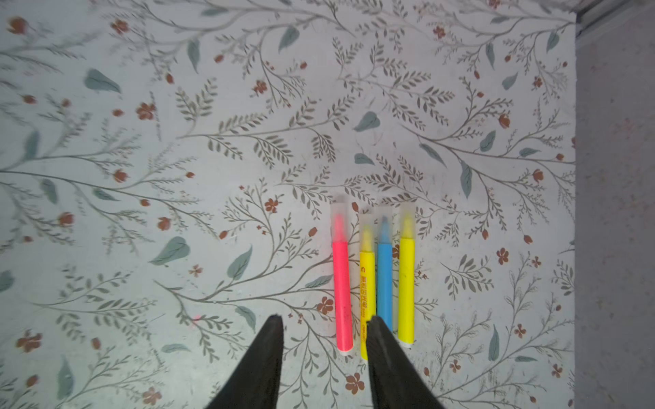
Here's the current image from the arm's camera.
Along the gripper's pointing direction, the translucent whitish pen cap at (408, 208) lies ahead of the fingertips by 14.7 centimeters.
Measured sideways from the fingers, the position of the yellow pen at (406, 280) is 8.3 centimeters right.
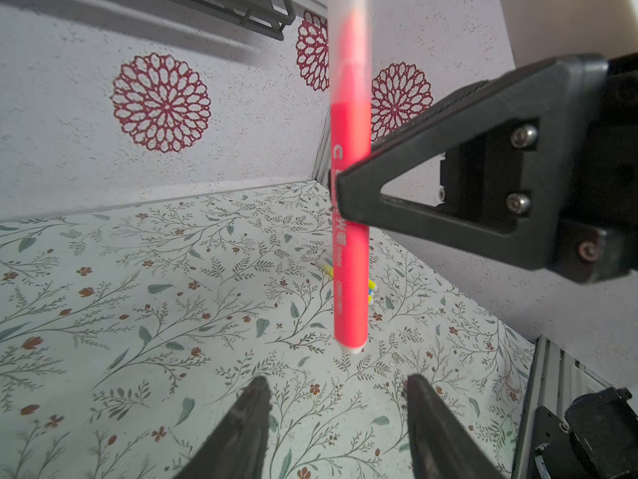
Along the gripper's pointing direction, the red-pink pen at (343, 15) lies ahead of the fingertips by 4.9 centimeters.
